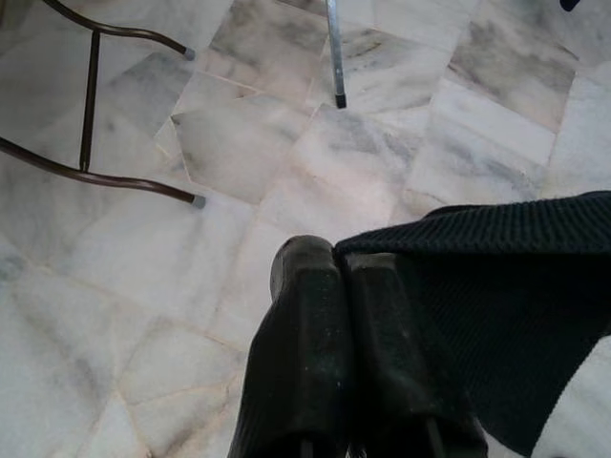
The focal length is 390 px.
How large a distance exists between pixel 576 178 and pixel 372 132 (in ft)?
1.527

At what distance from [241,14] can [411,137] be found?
603 millimetres

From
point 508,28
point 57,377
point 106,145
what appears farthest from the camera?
point 508,28

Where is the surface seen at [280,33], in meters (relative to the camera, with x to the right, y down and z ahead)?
(-0.078, -0.524, 1.030)

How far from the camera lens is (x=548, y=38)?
40.57 inches

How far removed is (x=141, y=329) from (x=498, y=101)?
3.115 feet

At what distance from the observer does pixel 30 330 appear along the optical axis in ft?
2.264

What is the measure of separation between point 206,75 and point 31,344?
0.696m

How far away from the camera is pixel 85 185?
81.6 cm

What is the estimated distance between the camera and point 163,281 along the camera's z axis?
0.732 m

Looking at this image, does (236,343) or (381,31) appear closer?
(236,343)

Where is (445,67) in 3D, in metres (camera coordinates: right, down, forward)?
(0.353, -0.415, 0.985)

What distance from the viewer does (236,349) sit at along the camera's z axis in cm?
68.8

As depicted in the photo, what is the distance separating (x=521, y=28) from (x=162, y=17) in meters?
0.992

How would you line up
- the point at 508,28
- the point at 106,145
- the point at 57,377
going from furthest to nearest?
1. the point at 508,28
2. the point at 106,145
3. the point at 57,377

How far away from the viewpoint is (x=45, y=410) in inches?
25.23

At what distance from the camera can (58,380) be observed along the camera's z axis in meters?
0.659

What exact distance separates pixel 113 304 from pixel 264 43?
2.447 feet

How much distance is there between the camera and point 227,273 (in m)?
0.744

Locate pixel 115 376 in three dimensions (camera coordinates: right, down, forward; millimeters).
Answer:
(-338, 259, 662)

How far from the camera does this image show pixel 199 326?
700mm

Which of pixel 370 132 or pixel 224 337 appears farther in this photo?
pixel 370 132

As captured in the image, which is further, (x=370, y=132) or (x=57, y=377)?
(x=370, y=132)
